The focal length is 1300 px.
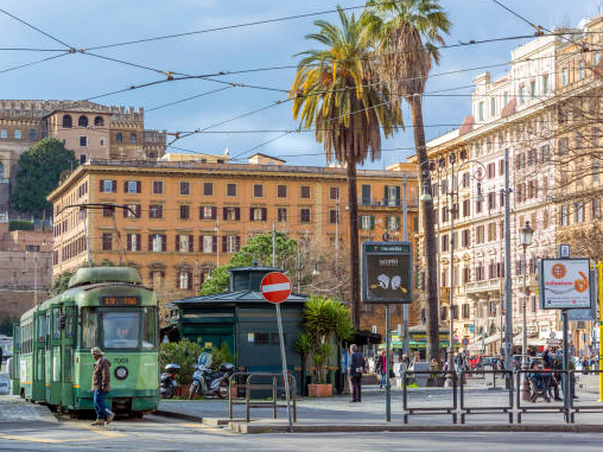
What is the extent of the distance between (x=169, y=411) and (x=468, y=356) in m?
51.7

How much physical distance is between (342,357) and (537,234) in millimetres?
39560

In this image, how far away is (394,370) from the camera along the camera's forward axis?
5368cm

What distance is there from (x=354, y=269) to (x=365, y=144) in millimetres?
4323

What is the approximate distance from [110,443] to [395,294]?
757cm

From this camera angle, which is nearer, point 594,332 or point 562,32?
point 562,32

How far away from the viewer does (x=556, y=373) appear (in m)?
23.1

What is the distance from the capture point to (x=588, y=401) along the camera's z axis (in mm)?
23727

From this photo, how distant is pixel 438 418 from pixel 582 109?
13663 millimetres

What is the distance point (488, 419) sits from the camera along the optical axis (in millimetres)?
24697

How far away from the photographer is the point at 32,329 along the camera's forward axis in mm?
31710

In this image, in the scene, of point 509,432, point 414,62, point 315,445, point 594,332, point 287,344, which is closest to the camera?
point 315,445

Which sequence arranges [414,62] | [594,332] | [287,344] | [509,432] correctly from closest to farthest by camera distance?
[509,432] → [287,344] → [414,62] → [594,332]

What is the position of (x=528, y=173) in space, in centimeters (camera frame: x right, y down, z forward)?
(638, -147, 3668)

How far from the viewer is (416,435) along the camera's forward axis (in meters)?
21.2

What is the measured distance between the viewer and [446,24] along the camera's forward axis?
44114 millimetres

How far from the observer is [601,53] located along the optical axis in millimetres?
40084

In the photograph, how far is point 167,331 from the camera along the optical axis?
39.3 meters

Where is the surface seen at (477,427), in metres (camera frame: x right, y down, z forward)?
(3.07, 3.51, 22.72)

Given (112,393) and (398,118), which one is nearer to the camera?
(112,393)

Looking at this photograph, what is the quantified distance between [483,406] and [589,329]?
55.6 meters

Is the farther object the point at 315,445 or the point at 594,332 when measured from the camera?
the point at 594,332

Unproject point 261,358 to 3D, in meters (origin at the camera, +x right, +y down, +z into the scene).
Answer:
(-1.11, 3.72, 36.46)
